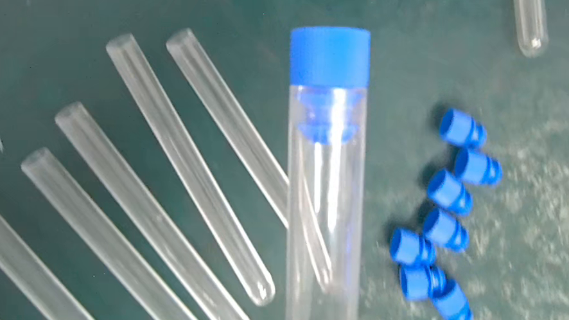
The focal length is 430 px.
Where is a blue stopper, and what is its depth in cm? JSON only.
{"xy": [329, 56], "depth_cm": 8.0}
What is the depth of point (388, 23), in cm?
22.5
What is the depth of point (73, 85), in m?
0.234
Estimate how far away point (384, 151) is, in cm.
22.5
